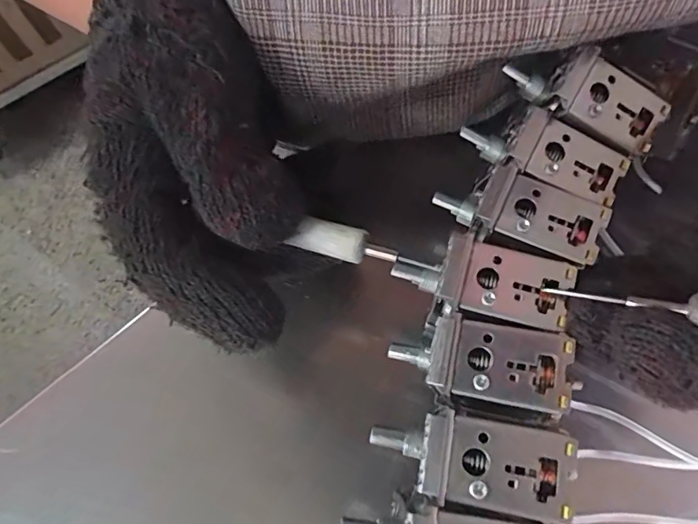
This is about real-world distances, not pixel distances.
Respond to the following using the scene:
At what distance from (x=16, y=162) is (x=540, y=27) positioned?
1615 millimetres

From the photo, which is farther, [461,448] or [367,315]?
[367,315]

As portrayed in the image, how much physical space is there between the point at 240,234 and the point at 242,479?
3.386 ft

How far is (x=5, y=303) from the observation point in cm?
124.0

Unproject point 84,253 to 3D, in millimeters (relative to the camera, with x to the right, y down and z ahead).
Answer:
(-703, -22, 1297)

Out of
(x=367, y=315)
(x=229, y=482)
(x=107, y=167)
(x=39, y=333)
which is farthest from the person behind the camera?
(x=39, y=333)

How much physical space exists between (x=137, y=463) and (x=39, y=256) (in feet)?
1.984

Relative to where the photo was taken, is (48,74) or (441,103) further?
(48,74)

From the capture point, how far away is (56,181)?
4.649ft

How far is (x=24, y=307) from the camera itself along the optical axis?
123.5cm

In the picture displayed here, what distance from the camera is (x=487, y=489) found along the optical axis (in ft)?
0.408

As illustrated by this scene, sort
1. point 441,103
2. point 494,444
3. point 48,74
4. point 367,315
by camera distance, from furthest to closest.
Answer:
point 48,74 > point 367,315 > point 441,103 > point 494,444

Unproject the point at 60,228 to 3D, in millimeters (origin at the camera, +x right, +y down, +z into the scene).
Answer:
(-777, -90, 1316)

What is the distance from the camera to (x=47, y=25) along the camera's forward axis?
49.98 inches

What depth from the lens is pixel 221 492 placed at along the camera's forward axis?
3.310 ft

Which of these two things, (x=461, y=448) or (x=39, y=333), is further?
(x=39, y=333)

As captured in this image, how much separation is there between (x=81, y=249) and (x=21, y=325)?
234 millimetres

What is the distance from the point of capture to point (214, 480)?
39.72 inches

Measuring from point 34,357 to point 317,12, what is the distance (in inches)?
51.44

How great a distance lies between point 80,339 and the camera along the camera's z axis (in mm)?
1197

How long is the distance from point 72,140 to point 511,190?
1.615 meters

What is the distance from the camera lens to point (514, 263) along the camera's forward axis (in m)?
0.147

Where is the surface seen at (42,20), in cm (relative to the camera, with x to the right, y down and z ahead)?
(-78.5, -61.6, 124.8)
